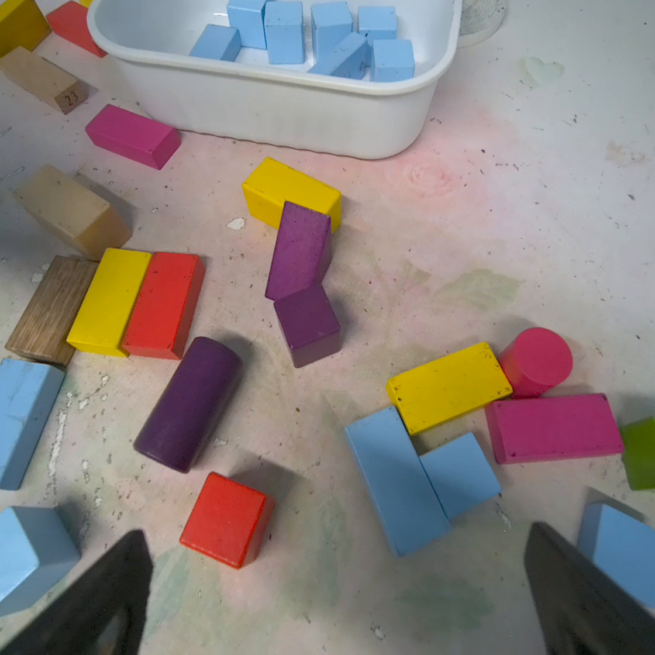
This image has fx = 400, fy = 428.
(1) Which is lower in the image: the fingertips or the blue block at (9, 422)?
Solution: the fingertips
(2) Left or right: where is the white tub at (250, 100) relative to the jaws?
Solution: left
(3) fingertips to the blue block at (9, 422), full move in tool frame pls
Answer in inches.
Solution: left: 6.6 inches, down: 1.9 inches, forward: 3.8 inches
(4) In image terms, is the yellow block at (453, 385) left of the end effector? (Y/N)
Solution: N
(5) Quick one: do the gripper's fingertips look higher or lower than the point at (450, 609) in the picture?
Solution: higher
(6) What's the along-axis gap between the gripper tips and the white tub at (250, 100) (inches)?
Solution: 9.1 inches
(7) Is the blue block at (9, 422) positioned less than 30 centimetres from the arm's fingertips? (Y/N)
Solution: Y
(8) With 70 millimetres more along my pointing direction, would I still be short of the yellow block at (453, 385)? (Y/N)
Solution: Y
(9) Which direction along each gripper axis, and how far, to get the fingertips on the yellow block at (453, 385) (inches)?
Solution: right: 2.5 inches, down: 1.4 inches, forward: 4.3 inches
